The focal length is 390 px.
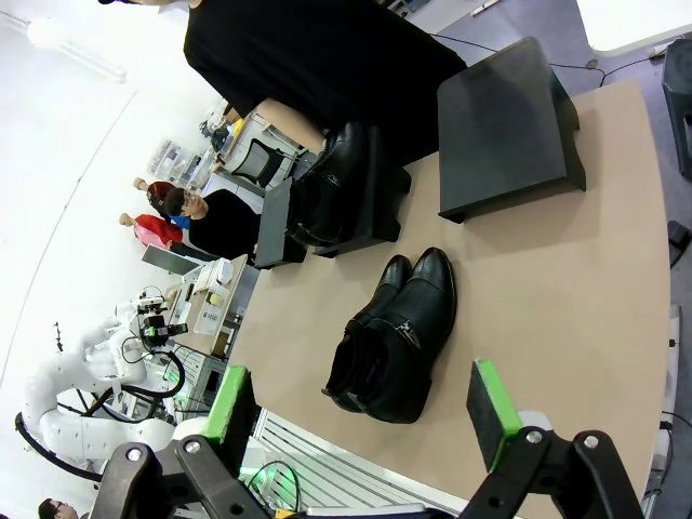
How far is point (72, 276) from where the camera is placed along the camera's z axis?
426.1 cm

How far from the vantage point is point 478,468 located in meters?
0.412

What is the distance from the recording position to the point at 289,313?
102.2cm

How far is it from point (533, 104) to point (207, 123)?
5547 mm

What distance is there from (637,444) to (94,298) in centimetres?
553.4

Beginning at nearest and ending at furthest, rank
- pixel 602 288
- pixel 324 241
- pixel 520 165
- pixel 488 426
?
pixel 488 426 → pixel 602 288 → pixel 520 165 → pixel 324 241

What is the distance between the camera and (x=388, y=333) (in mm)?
518

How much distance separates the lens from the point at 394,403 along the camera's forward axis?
0.497 metres

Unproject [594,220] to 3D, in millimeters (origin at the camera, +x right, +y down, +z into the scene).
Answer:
(312, -60, 423)

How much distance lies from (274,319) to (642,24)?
1.101 metres

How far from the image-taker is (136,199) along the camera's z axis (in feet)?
16.614

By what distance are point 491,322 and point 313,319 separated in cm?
48.7

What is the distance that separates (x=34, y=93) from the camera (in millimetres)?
3846

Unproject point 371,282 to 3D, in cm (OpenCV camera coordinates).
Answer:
(4.9, 3.1, 77.2)

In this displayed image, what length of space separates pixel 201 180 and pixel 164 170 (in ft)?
1.989

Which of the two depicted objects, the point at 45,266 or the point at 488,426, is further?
the point at 45,266

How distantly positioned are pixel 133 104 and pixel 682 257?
645.2 cm

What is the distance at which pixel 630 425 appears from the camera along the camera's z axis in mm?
292

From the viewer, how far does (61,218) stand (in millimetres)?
4228

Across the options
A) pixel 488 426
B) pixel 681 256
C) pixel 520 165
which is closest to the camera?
pixel 488 426

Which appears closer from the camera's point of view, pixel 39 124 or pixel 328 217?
pixel 328 217

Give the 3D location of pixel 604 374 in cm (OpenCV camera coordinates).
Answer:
(27.4, 11.4, 34.1)
